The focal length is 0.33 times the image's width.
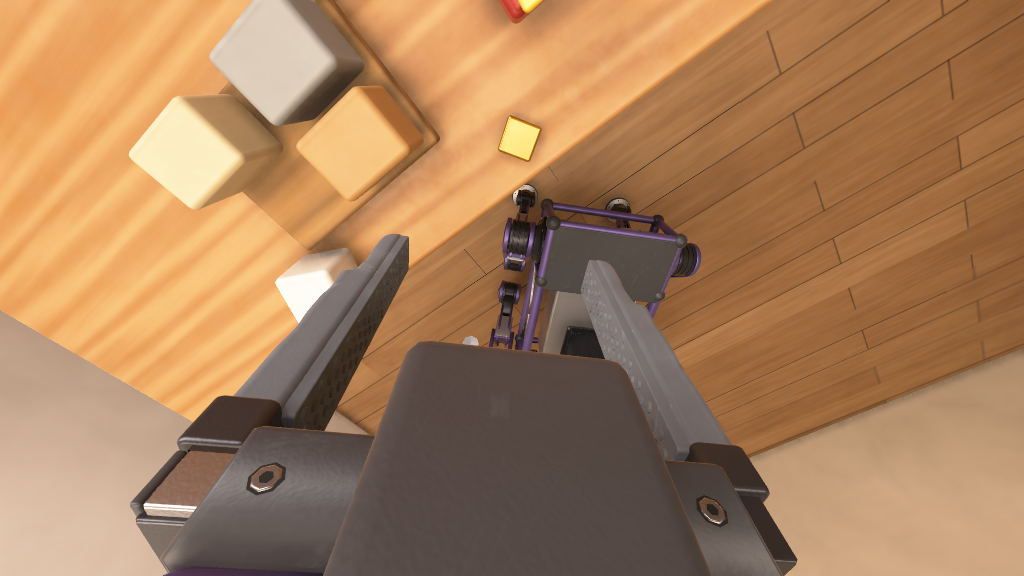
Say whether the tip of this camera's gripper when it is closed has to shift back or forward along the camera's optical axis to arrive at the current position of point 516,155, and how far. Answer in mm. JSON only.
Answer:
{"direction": "forward", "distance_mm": 331}

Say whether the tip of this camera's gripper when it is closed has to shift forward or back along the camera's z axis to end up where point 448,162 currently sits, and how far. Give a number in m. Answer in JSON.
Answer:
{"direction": "forward", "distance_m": 0.346}

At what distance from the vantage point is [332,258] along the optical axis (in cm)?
53.2

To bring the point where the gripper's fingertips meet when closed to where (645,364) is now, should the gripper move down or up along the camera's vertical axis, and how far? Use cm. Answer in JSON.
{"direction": "down", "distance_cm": 3.3}

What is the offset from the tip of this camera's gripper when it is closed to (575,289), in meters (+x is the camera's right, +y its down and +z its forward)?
(0.163, 0.015, 0.734)

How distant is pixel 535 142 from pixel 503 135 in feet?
0.144

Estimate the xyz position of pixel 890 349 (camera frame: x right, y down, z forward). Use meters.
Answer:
(1.798, 0.292, 1.733)

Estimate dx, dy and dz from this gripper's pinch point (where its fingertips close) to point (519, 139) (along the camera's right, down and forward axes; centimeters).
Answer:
(1.6, -18.8, 32.1)

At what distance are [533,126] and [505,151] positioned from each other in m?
0.049

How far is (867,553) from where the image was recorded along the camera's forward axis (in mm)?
1580

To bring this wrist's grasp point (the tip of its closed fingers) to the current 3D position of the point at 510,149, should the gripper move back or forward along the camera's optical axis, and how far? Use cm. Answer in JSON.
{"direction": "forward", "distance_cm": 32.7}

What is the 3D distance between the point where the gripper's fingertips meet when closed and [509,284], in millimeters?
1051

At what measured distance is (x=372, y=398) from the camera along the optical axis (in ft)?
6.002

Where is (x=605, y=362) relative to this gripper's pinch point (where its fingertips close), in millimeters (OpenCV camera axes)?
(19, 21, -117)

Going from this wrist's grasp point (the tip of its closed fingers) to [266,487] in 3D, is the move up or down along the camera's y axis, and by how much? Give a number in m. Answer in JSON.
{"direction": "down", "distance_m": 0.039}

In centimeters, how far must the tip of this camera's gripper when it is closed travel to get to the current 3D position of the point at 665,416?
10.0

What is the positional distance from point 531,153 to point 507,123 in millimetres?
50

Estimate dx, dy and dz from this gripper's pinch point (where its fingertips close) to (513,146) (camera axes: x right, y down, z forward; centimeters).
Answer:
(0.8, -18.1, 32.6)

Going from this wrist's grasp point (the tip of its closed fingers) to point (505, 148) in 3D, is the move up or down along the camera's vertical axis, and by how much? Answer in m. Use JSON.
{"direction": "up", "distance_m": 0.178}

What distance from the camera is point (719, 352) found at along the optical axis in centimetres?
172.3
